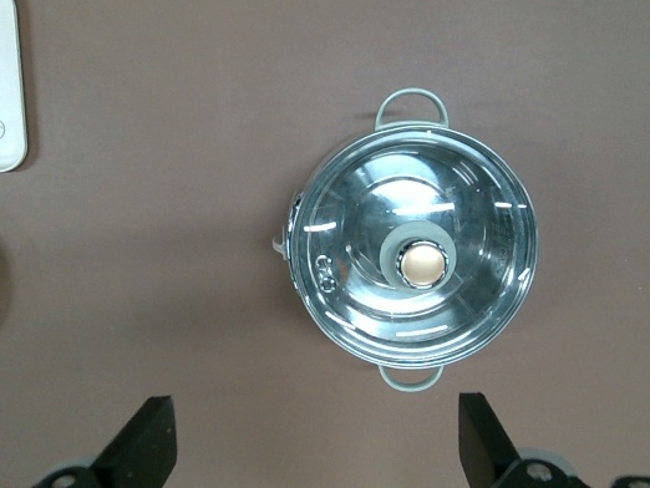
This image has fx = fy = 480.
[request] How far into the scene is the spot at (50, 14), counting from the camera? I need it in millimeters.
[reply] 563 millimeters
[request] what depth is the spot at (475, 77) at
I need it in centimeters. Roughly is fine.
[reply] 55 centimeters
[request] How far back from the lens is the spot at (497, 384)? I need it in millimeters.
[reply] 621 millimeters
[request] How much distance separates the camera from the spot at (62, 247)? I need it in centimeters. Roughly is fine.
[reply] 62 centimeters
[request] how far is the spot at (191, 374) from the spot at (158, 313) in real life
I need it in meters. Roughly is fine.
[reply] 0.09 meters
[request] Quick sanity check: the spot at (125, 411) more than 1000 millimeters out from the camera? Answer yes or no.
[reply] No
